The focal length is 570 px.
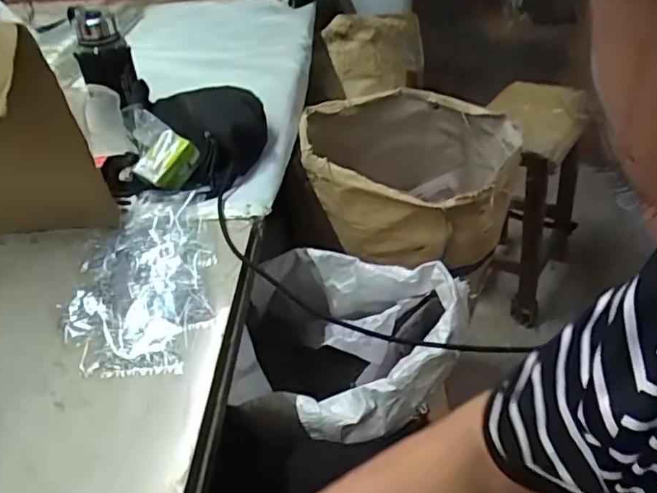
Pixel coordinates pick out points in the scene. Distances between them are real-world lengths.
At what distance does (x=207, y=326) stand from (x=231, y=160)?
0.994 ft

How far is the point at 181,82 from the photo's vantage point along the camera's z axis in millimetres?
1343

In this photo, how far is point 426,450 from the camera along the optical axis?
1.276 ft

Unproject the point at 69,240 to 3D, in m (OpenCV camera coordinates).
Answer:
(-0.316, -0.008, 0.702)

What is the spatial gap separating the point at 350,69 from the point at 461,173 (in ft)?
1.965

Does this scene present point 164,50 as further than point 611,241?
No

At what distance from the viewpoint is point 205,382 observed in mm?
512

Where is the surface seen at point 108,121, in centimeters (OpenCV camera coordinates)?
(-32.2, -18.4, 84.3)

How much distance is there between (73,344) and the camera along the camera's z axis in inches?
21.92

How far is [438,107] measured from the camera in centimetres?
113.6

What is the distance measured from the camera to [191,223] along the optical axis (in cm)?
69.4

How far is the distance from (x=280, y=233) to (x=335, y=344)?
381 mm

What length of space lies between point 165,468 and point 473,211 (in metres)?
0.615

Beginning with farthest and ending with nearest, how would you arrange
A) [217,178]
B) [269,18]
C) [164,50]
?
1. [269,18]
2. [164,50]
3. [217,178]

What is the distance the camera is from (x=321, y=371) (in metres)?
0.898

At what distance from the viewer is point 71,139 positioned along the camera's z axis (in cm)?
58.4

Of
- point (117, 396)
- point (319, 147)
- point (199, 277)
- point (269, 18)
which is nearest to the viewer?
point (117, 396)

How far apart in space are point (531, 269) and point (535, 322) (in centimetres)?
14.9

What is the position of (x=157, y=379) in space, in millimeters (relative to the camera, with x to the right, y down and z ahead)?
(-154, 119, 514)

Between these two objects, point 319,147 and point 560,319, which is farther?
point 560,319

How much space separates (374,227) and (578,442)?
24.74 inches

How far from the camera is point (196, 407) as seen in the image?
48.8 cm

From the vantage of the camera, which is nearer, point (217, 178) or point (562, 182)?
point (217, 178)
